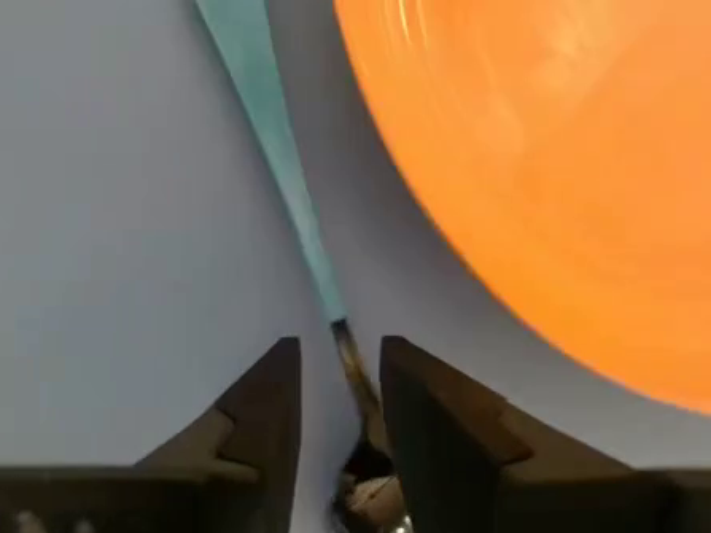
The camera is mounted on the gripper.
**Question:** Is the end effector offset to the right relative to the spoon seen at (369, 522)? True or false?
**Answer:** False.

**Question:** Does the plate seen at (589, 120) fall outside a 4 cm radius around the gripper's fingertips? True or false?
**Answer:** True.

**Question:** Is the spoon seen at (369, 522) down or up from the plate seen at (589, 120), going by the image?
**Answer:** Down.

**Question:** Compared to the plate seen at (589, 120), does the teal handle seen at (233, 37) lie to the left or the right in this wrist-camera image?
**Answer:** Left.

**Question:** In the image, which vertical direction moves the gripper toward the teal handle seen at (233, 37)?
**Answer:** Up.

